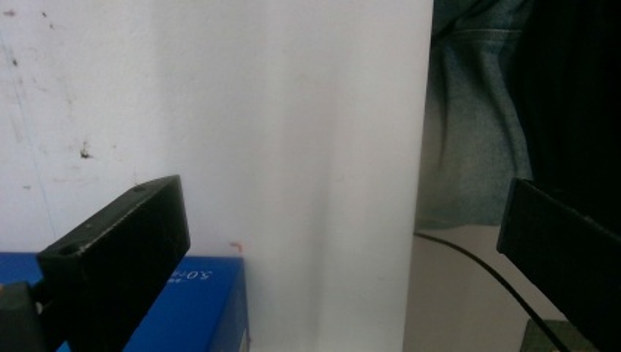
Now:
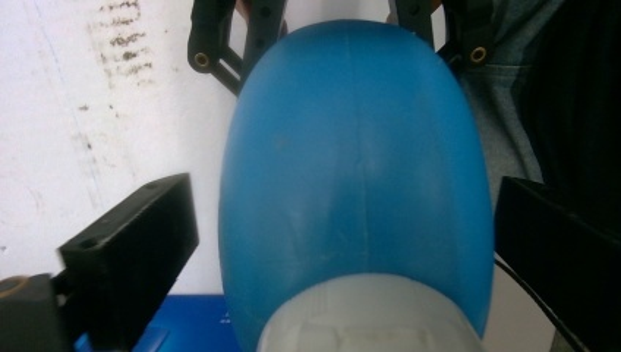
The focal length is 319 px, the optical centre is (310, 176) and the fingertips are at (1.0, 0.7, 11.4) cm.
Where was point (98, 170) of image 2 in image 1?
[25, 94]
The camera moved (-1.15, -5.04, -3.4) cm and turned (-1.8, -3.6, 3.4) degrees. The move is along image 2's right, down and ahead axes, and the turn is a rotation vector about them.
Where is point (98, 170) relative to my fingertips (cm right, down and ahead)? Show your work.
Same point in image 1: (25, 94)
Lens distortion: small
Without the rotation = (25, 94) rotated by (1.8, 3.6, -3.4) degrees = (53, 104)
Disparity in y = 104 - 170 = -66 px
Pixels from centre = 104 - 176 = -72 px
Depth = (focal length × move down - pixels from centre × move ahead) / disparity = (319 × (-5.04) - (-72) × (-3.4)) / (-66) = (-1607.76 - 244.8) / (-66) = -1852.56 / (-66) = 28.1 cm
Right of the camera ≈ -18.8 cm
Down from the camera ≈ -0.5 cm
Offset = (right, down, depth) - fingertips = (-18.8, -0.5, 28.1) - (1.0, 0.7, 11.4) = (-19.8, -1.2, 16.7) cm
Between the fingers? no
